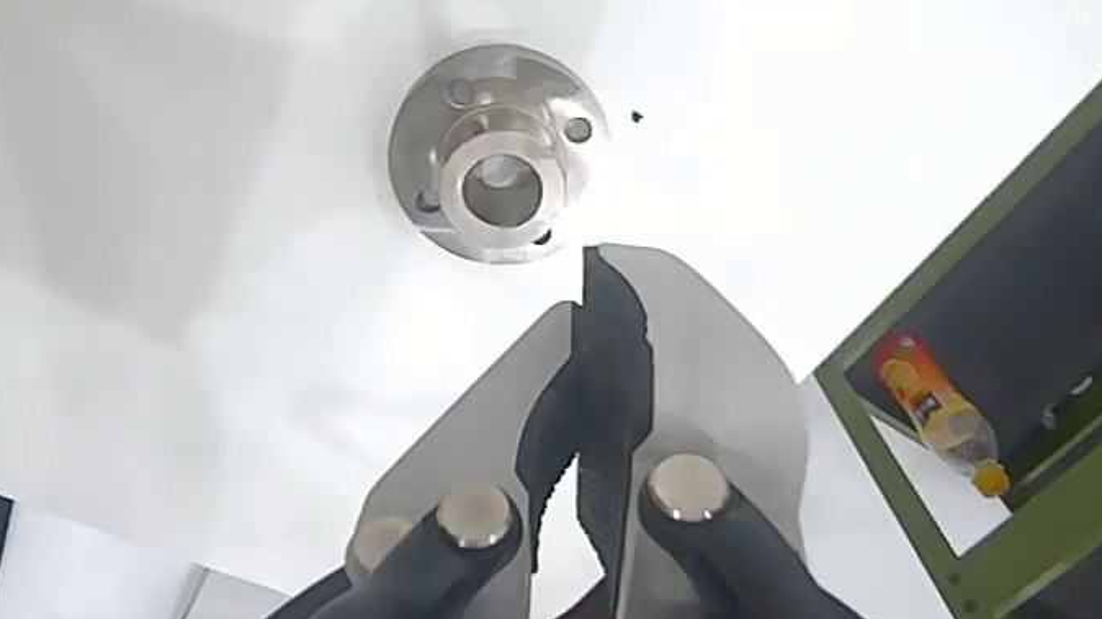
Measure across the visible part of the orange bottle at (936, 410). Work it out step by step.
Real size ≈ 21.3 cm
Opposite edges: (881, 343), (1003, 492)
Apparent size = √((1003 - 881)² + (492 - 343)²) = 193 px
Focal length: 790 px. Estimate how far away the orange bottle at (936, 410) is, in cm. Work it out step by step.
Depth = focal length × real size / apparent size = 790 × 21.3 / 193 = 87.2 cm
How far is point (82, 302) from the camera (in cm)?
21.1
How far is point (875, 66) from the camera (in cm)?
19.6
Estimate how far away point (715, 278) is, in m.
0.23
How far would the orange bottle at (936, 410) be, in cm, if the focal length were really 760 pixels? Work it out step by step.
Depth = focal length × real size / apparent size = 760 × 21.3 / 193 = 83.9 cm
